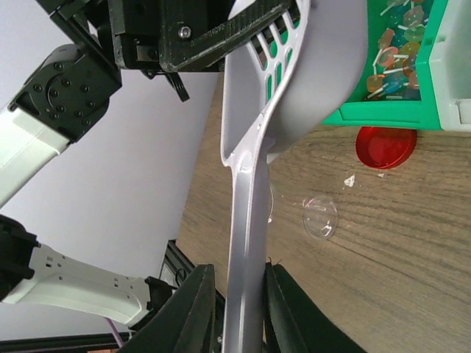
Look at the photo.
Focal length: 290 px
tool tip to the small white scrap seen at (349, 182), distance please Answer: 29.6 cm
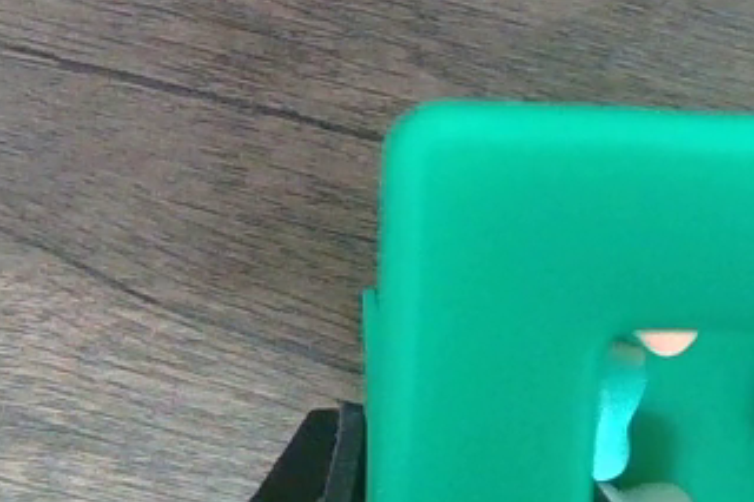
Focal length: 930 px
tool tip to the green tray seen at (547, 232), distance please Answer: 5.1 cm
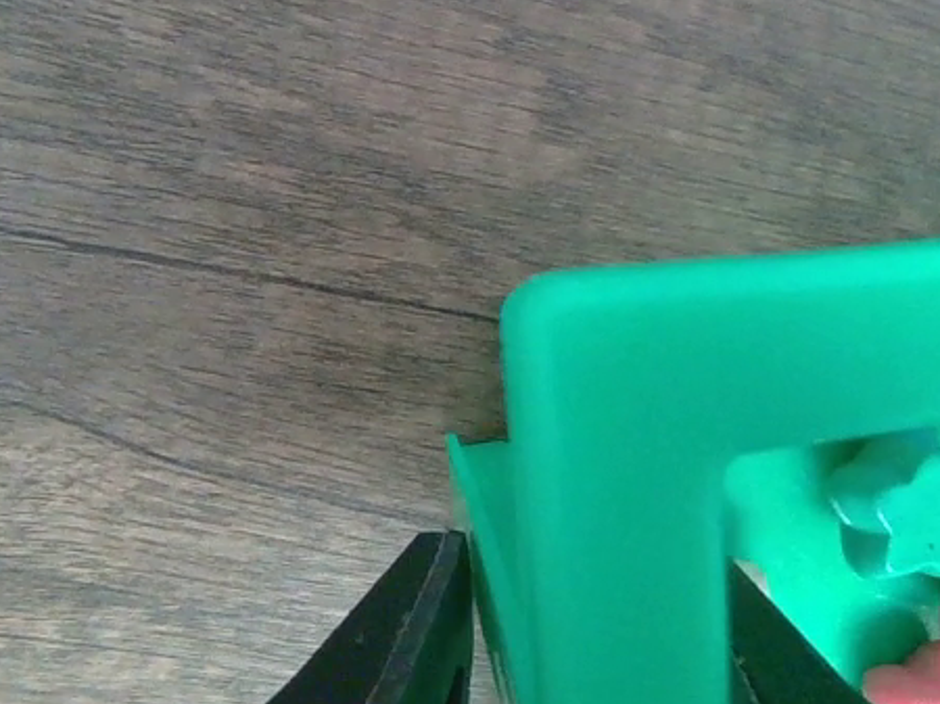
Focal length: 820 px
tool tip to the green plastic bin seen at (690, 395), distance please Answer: 4.4 cm
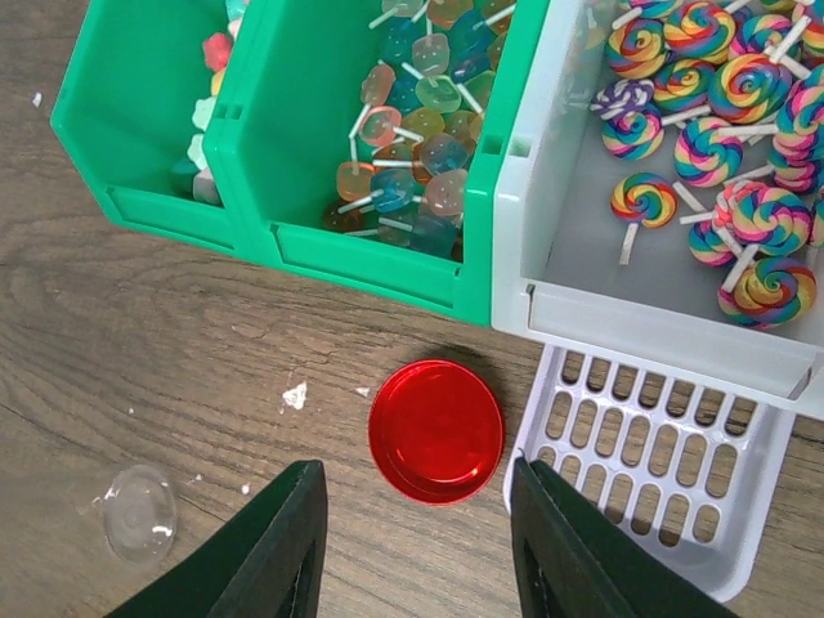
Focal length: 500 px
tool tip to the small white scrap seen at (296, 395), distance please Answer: 18.9 cm
